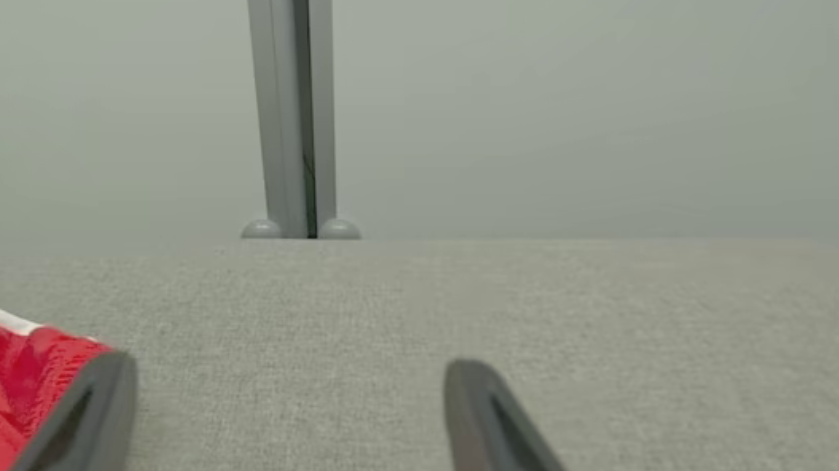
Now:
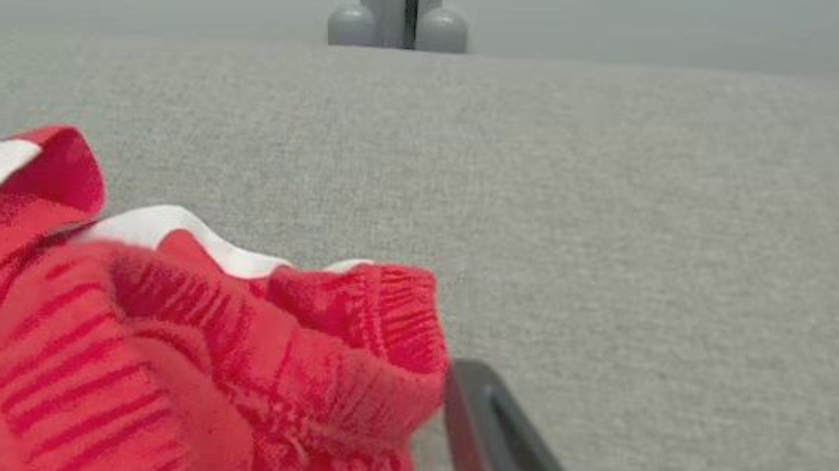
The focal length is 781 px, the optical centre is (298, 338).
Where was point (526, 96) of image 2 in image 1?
[388, 260]
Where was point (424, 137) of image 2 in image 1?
[305, 291]
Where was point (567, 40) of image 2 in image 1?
[445, 237]
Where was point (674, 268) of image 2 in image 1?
[500, 365]
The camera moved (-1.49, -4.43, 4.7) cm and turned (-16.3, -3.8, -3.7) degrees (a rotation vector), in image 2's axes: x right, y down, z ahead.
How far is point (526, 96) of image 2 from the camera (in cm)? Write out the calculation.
Same point in image 1: (388, 260)
Lens distortion: small
With the camera's turn undone = (388, 260) rotated by (16.3, 3.8, 3.7) degrees = (463, 29)
Disparity in y = 29 - 96 = -67 px
Pixels from centre = 29 - 338 = -309 px
Depth = (focal length * move down - pixels from centre * move ahead) / disparity = (781 * (-4.43) - (-309) * 4.7) / (-67) = (-3459.83 - (-1452.3)) / (-67) = -2007.53 / (-67) = 30.0 cm
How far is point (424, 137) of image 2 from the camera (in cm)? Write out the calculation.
Same point in image 1: (305, 291)
Lens distortion: small
With the camera's turn undone = (305, 291) rotated by (16.3, 3.8, 3.7) degrees = (370, 60)
Disparity in y = 60 - 137 = -77 px
Pixels from centre = 60 - 338 = -278 px
Depth = (focal length * move down - pixels from centre * move ahead) / disparity = (781 * (-4.43) - (-278) * 4.7) / (-77) = (-3459.83 - (-1306.6)) / (-77) = -2153.23 / (-77) = 28.0 cm
